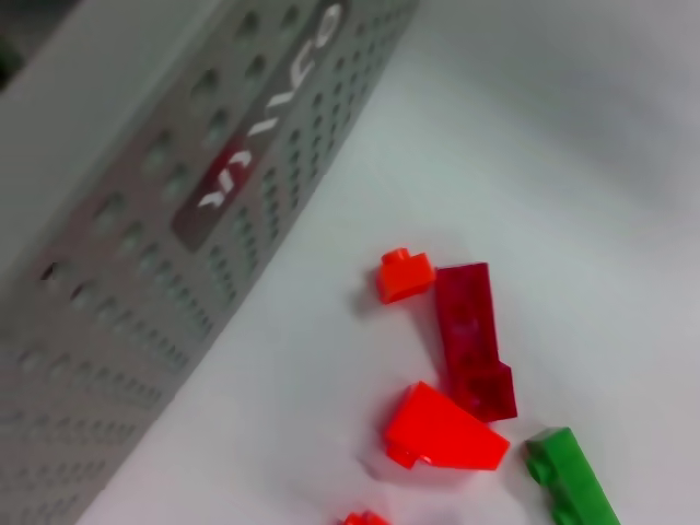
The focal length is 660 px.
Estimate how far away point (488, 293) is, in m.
0.209
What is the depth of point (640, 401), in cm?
21.2
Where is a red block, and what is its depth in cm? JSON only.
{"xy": [440, 428], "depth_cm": 19.2}
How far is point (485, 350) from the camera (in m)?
0.205
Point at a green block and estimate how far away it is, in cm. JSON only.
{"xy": [569, 481], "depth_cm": 18.7}
